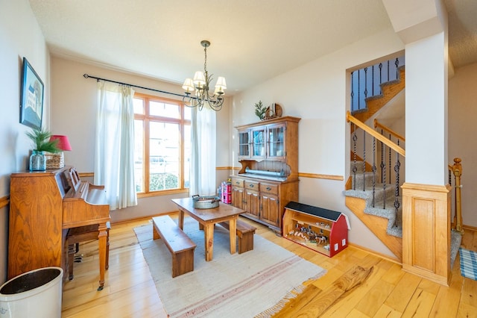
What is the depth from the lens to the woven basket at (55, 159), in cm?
210.0
